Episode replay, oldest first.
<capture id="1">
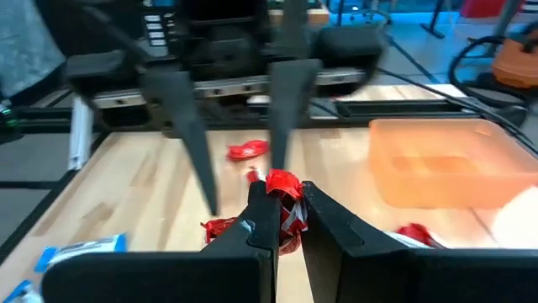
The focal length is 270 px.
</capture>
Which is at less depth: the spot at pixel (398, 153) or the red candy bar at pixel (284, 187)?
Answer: The red candy bar at pixel (284, 187)
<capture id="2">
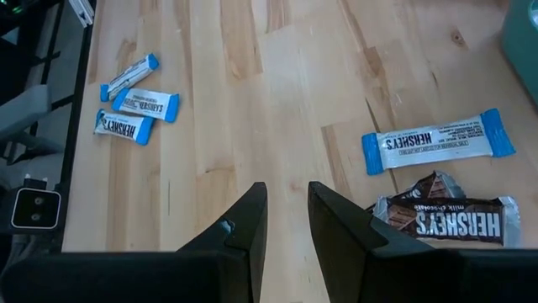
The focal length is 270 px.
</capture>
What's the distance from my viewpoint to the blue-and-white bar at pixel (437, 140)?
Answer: 0.197 m
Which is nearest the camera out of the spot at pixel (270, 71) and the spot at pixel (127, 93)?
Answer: The spot at pixel (270, 71)
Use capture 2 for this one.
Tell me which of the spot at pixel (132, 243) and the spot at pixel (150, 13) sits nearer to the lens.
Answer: The spot at pixel (132, 243)
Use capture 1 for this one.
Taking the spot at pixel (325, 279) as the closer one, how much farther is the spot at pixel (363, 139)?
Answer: 0.418 m
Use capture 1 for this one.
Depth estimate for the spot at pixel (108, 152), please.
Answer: 0.484 m
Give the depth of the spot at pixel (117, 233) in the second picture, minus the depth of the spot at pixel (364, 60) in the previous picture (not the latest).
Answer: 0.119 m
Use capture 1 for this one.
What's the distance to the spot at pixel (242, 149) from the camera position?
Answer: 0.458 m
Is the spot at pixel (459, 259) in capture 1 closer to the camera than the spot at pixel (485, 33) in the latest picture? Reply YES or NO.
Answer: YES
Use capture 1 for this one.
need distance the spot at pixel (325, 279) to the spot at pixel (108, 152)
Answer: 0.504 m
